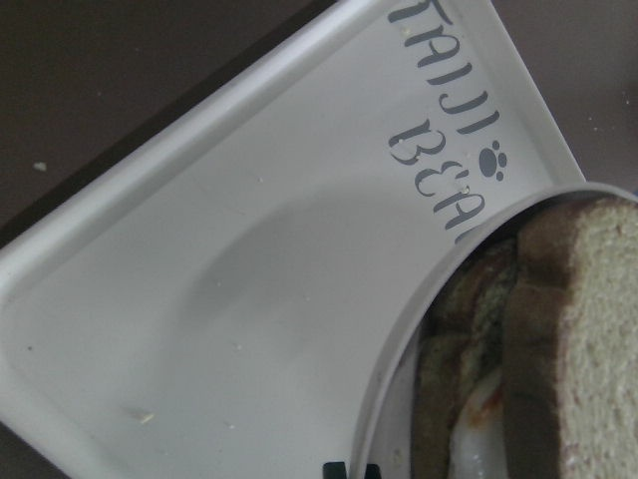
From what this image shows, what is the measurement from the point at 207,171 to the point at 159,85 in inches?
1.41

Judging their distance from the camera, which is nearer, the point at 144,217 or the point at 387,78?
the point at 144,217

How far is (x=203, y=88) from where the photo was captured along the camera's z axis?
18.0 centimetres

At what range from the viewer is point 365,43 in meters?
0.207

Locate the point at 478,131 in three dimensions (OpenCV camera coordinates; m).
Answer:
(0.080, -0.056, 0.235)

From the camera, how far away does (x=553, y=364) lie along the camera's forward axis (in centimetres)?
12.6

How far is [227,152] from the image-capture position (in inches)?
7.24

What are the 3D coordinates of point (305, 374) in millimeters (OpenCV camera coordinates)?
(-6, 58, 202)

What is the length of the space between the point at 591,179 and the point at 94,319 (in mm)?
275

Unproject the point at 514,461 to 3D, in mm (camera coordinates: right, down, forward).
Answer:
(55, 62, 130)

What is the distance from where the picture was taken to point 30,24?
6.13 inches

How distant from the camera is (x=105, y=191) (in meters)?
0.163

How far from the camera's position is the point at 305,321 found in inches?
7.90

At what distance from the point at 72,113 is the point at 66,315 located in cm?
7.1

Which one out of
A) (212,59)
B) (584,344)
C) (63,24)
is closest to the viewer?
(584,344)

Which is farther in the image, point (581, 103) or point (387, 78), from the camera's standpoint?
point (581, 103)

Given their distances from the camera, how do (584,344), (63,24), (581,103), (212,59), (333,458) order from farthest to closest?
(581,103) > (333,458) > (212,59) > (63,24) > (584,344)

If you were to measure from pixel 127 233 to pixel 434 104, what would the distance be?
15.1 centimetres

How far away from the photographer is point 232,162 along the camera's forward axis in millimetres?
185

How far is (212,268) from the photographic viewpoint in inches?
7.22

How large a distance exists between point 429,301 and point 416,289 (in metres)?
0.050

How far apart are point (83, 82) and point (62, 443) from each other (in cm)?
12.6

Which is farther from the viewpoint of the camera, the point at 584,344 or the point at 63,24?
the point at 63,24
